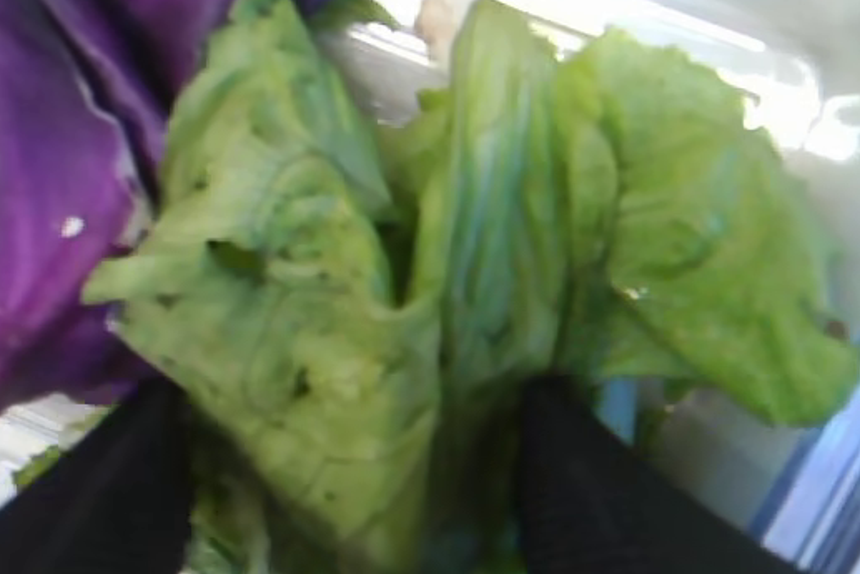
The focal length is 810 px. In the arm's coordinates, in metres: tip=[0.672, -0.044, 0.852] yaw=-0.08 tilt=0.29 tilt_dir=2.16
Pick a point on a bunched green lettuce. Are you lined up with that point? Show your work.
Bunched green lettuce: pixel (368, 328)
Going straight down, the gripper lands at: (354, 444)
Gap right in the image ≈ 0.005 m
Gap up in the image ≈ 0.023 m
Image right, in the arm's axes = (cos(yaw), sin(yaw)) = (cos(-0.08), sin(-0.08)) = (0.997, -0.080)
Image up, in the arm's axes = (-sin(yaw), cos(yaw)) = (0.080, 0.997)
Move = gap right × image right + gap up × image up = 0.005 × (0.997, -0.080) + 0.023 × (0.080, 0.997) = (0.007, 0.023) m
Goal = tip + move = (0.672, -0.044) + (0.007, 0.023) = (0.679, -0.021) m
Length of the move = √(0.007² + 0.023²) = 0.024 m
Lined up (within 0.02 m)? 0.024 ≥ 0.02, so no
